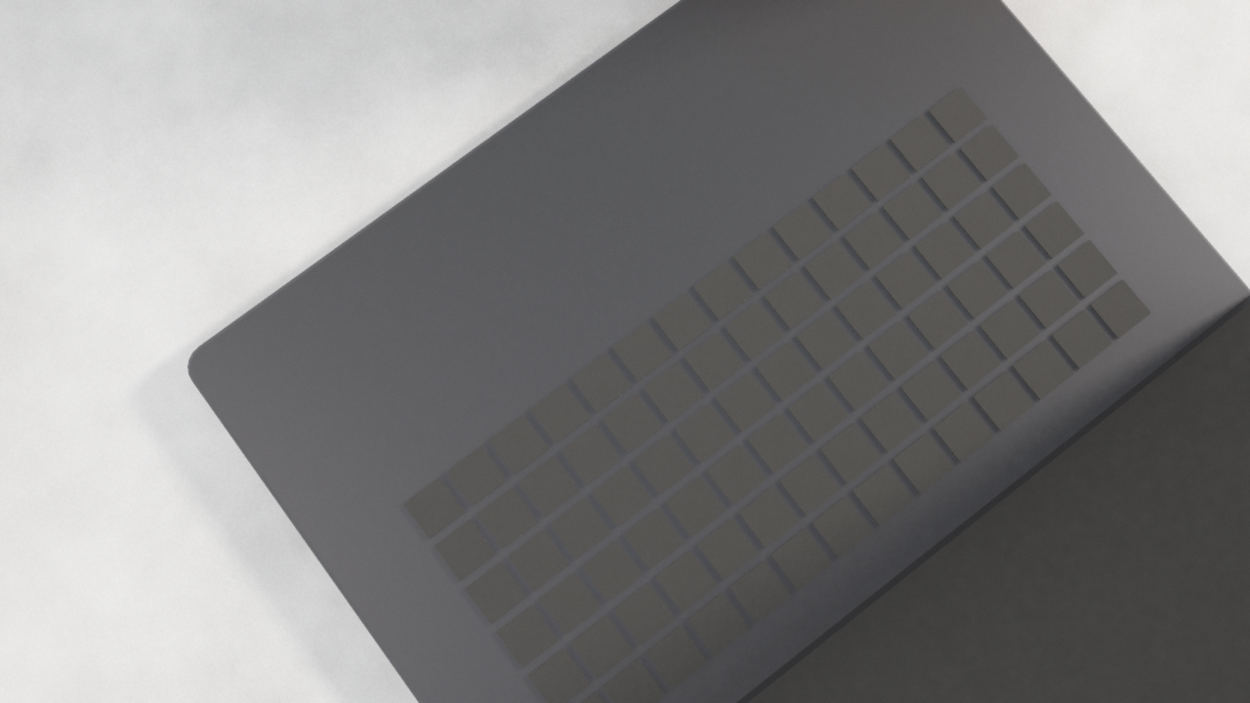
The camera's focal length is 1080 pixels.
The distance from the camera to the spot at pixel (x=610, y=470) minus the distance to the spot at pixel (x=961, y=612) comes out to 6.8 cm.
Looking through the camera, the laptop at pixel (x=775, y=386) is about 40.0 cm away.
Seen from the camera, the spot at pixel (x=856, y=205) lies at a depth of 41.0 cm.
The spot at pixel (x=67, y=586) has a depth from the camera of 40.3 cm.
